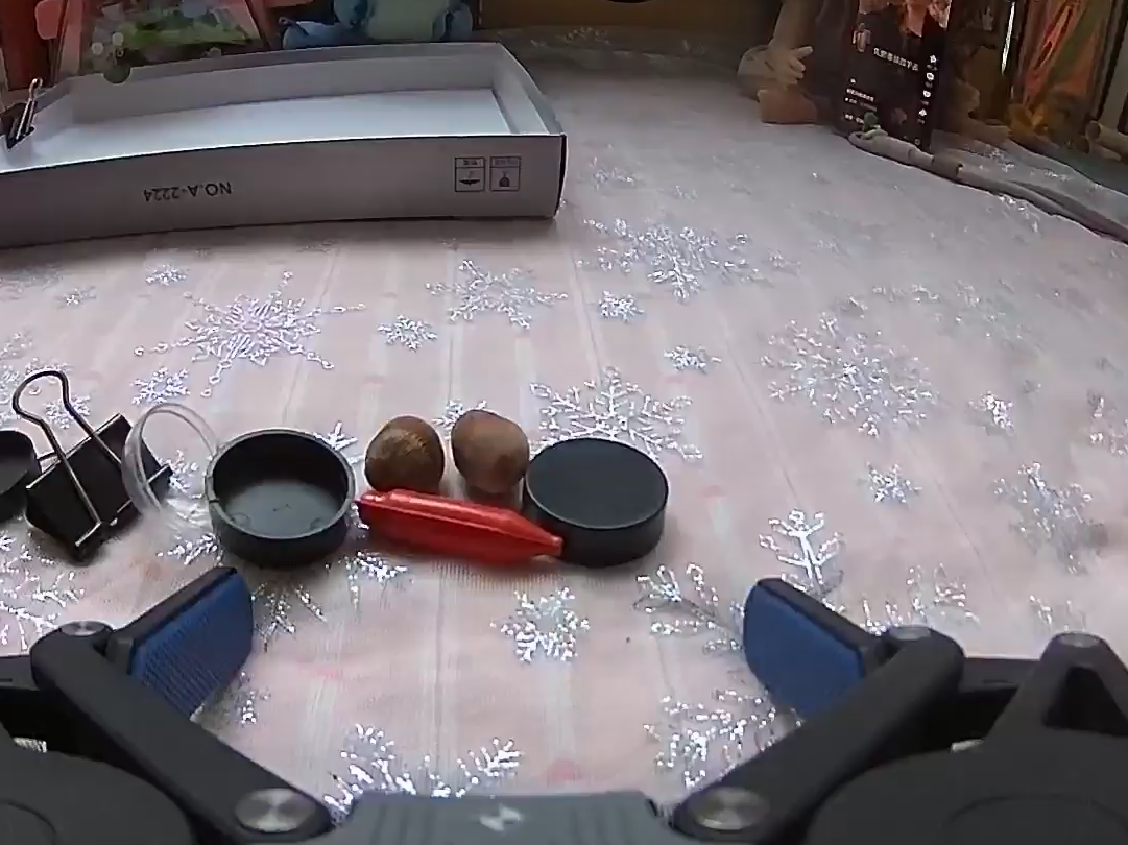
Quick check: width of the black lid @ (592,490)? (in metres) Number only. 0.03
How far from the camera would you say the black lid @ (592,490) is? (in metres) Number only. 0.17
